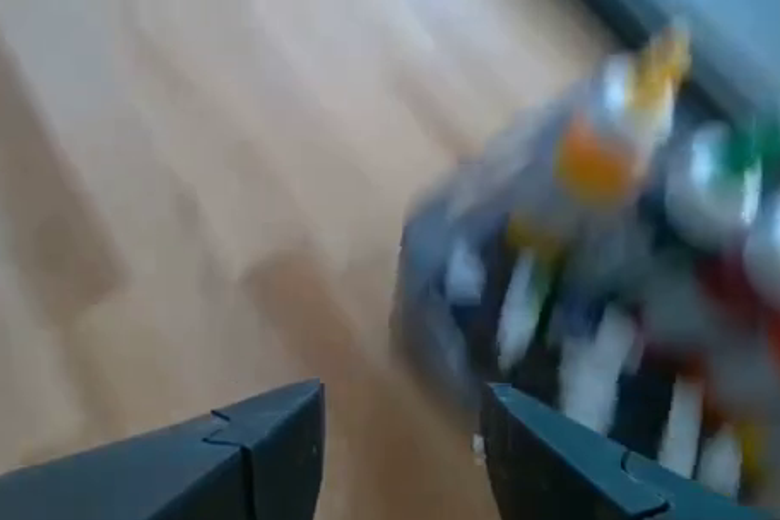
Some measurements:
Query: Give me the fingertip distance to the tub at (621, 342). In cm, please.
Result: Around 18.3 cm to the tub at (621, 342).
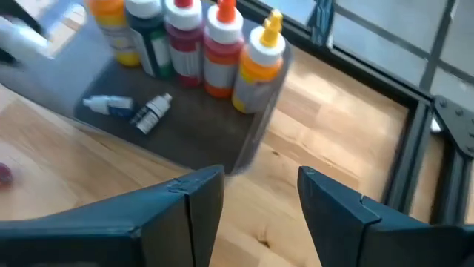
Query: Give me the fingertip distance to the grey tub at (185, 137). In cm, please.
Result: Around 15.6 cm to the grey tub at (185, 137).
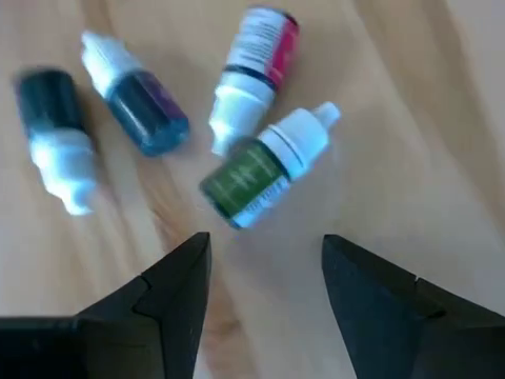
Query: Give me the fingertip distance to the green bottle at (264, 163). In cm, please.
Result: Around 3.0 cm to the green bottle at (264, 163).
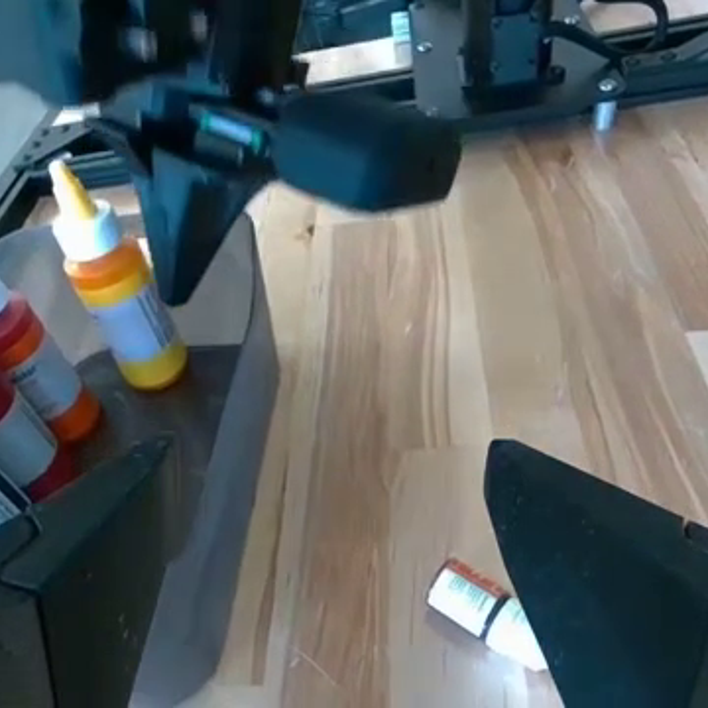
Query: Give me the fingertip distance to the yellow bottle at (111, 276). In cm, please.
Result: Around 19.2 cm to the yellow bottle at (111, 276).
